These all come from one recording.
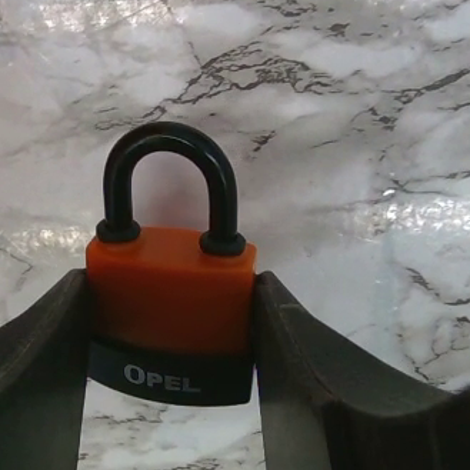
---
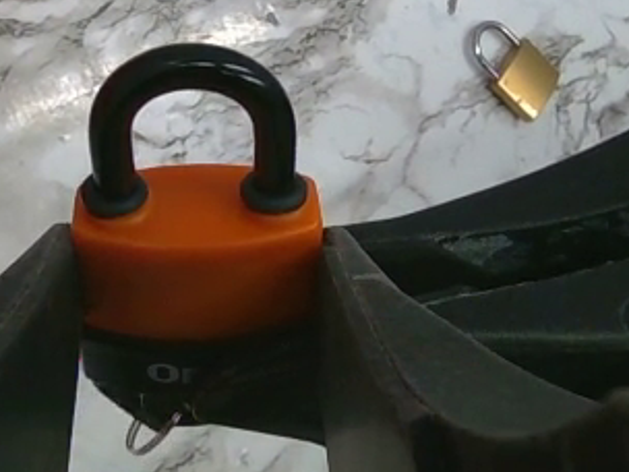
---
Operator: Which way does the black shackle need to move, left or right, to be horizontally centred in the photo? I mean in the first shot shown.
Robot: right
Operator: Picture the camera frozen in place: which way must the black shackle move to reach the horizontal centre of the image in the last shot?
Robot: right
